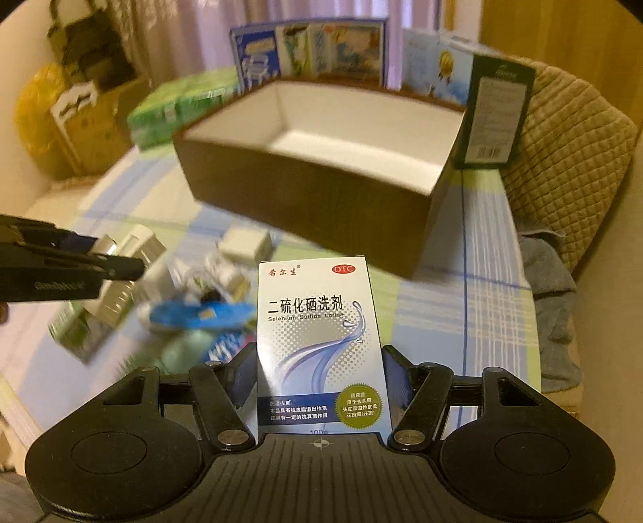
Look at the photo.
closer to viewer the surface at (180, 199) vs the surface at (501, 387) = surface at (501, 387)
less depth (the surface at (420, 249) vs the surface at (496, 115)) = surface at (420, 249)
camera depth of the surface at (91, 200) (millimetres) = 475
the surface at (334, 356) depth (millimetres) = 130
range the surface at (501, 387) to the surface at (180, 199) (millimetres) = 485
depth at the surface at (116, 180) (millimetres) = 507
